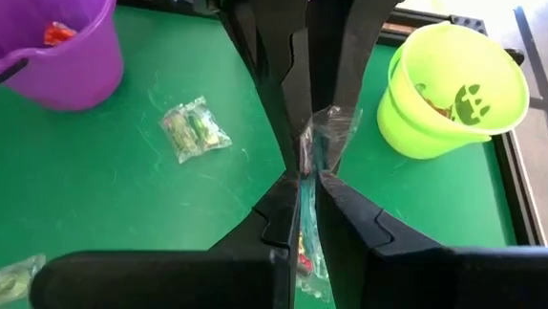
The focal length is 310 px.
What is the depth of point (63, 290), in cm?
3.5
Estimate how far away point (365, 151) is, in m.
0.41
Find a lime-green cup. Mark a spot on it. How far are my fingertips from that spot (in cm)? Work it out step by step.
Where the fingertips would meet: pixel (316, 188), depth ≈ 10.9 cm
Lime-green cup: pixel (454, 73), depth ≈ 41.6 cm
Ahead = object depth − fingertip depth = 41.6 − 10.9 = 30.7 cm
Right of the fingertips ≈ 21.7 cm
Down from the fingertips ≈ -10.3 cm
Distance = √(ahead² + right² + down²) = √(30.7² + 21.7² + (-10.3)²) = 39.0 cm
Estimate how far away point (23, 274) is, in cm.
30.1
